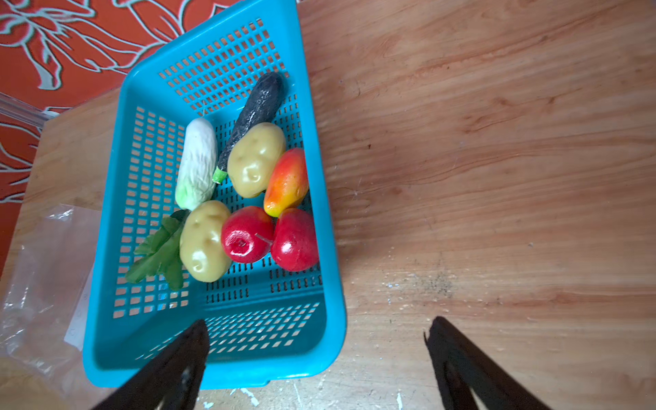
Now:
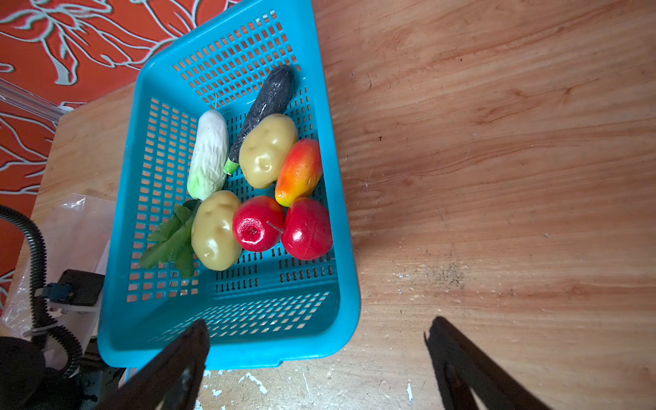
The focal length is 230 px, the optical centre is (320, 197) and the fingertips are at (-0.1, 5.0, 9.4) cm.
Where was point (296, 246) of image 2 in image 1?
[284, 258]
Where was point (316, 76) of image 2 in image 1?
[302, 84]
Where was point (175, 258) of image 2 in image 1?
[163, 271]
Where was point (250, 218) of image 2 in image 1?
[238, 230]
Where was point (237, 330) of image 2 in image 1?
[225, 346]
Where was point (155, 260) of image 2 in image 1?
[143, 274]
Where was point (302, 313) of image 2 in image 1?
[291, 327]
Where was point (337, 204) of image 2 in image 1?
[322, 215]
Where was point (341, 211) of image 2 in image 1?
[326, 221]
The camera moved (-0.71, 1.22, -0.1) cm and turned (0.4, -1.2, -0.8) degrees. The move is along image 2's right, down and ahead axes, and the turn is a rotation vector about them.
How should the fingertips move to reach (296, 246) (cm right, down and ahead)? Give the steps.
Same point in image 1: (284, 258)
Lens distortion: small
Corrected for the turn = (284, 258) rotated by (-0.4, 1.2, 0.8) degrees = (288, 259)
Disparity in y = 259 - 246 = 13 px
Pixels from centre = 259 - 197 = 62 px
Depth = (focal length * move down - pixels from centre * move ahead) / disparity = (230 * 1.22 - 62 * (-0.1)) / 13 = (280.6 - (-6.2)) / 13 = 286.8 / 13 = 22.1 cm
Right of the camera: about -2.4 cm
Down from the camera: about 4.4 cm
From the fingertips = (right, down, depth) - fingertips = (-2.4, 4.4, 22.1) - (-0.1, 5.0, 9.4) = (-2.3, -0.6, 12.7) cm
Between the fingers? no
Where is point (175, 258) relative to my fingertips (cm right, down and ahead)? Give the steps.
Same point in image 1: (163, 271)
Lens distortion: small, but non-square pixels can throw off triangulation
Estimated depth: about 28.2 cm
Right of the camera: about -17.8 cm
Down from the camera: about 7.0 cm
From the fingertips = (right, down, depth) - fingertips = (-17.8, 7.0, 28.2) - (-0.1, 5.0, 9.4) = (-17.7, 2.0, 18.8) cm
Between the fingers? no
